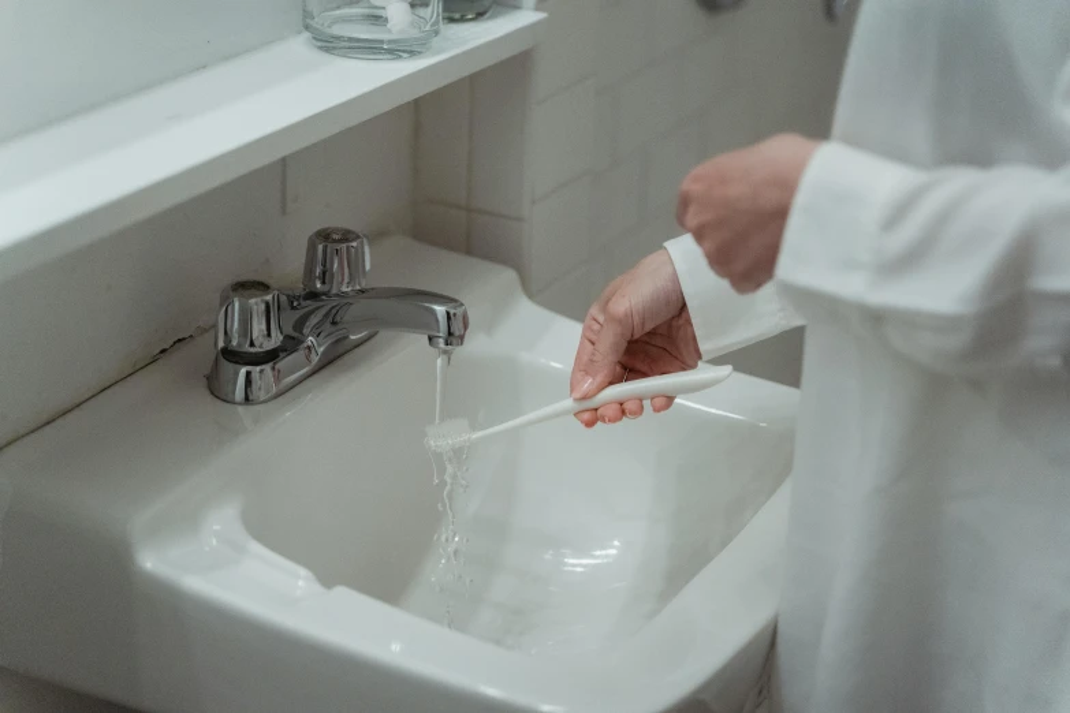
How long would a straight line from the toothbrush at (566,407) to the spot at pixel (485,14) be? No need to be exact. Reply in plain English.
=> About 12 in apart.
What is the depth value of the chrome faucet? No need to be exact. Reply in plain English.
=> 44 in.
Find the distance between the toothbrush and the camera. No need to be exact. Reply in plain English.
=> Roughly 42 in from the viewpoint.
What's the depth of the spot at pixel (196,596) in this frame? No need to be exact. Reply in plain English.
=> The camera is 39 in from the spot at pixel (196,596).
